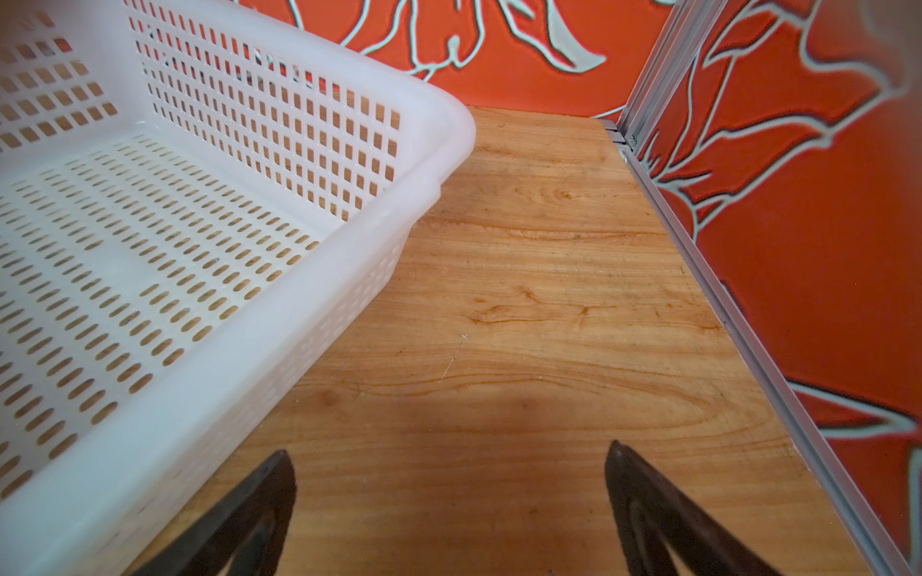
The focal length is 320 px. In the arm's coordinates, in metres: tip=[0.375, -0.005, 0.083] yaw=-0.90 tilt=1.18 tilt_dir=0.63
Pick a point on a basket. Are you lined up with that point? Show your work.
Basket: at (225, 164)
Spot straight below the gripper: (436, 508)
Error right in the picture ≈ -0.178 m
Error up in the picture ≈ 0.207 m
Picture right, in the arm's axes = (cos(yaw), sin(yaw)) = (cos(-0.90), sin(-0.90)) = (0.622, -0.783)
Picture up, in the arm's axes = (-sin(yaw), cos(yaw)) = (0.783, 0.622)
Move = error right × picture right + error up × picture up = -0.178 × (0.622, -0.783) + 0.207 × (0.783, 0.622) = (0.051, 0.268) m
Target = tip + move = (0.375, -0.005) + (0.051, 0.268) = (0.426, 0.263) m
Length of the move = √(0.051² + 0.268²) = 0.273 m
Lined up (within 0.02 m)? 0.273 ≥ 0.02, so no
